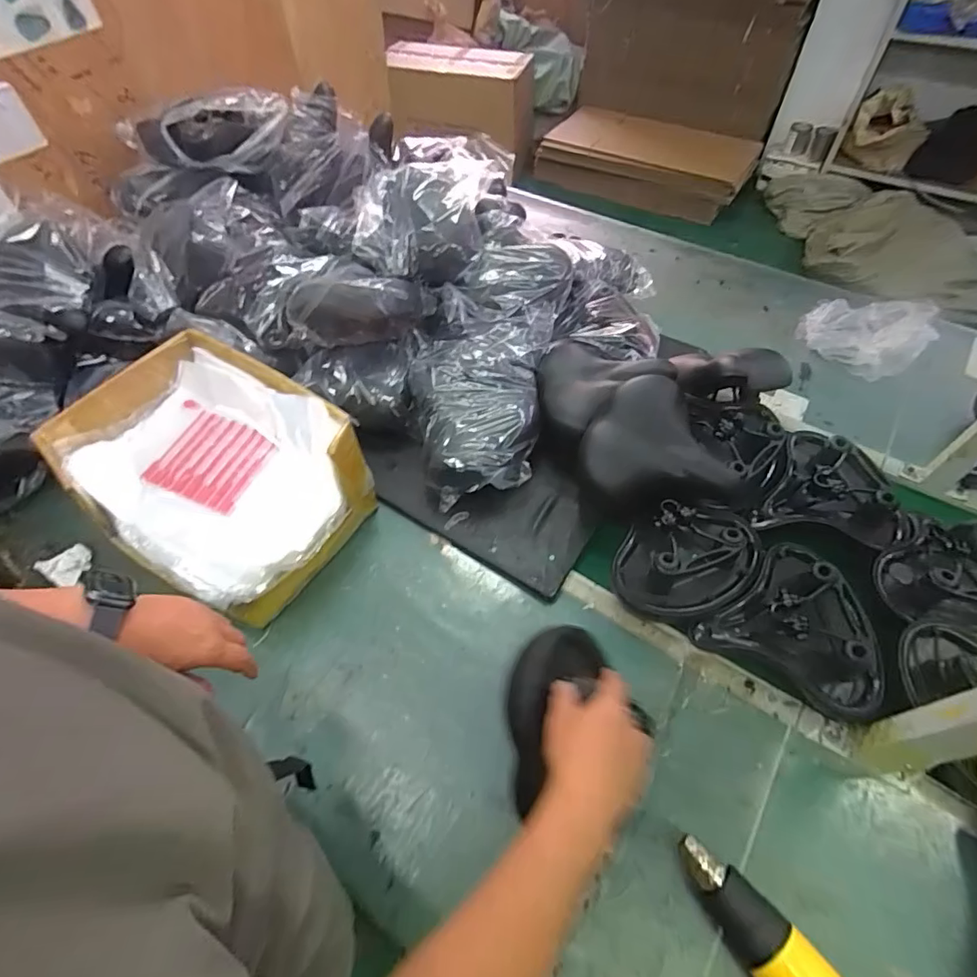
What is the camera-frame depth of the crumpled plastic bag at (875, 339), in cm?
118.1
